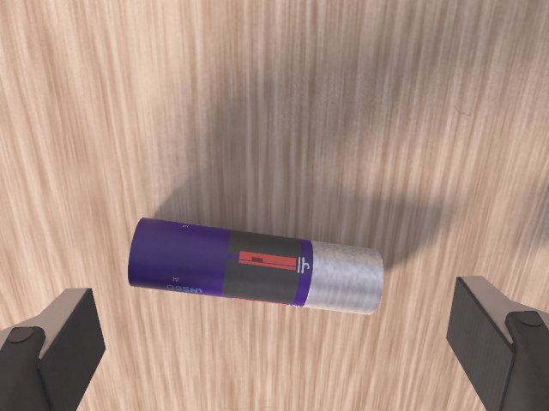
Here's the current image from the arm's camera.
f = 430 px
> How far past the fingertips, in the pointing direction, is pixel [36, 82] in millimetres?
Approximately 15 millimetres
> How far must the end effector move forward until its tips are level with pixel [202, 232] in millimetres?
Approximately 6 millimetres
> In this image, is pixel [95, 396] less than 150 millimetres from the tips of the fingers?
Yep
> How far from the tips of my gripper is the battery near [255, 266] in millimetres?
Approximately 15 millimetres
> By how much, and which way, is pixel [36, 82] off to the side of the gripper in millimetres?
Left by 57 millimetres
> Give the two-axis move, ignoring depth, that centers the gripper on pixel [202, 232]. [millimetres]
Left by 19 millimetres, then up by 21 millimetres
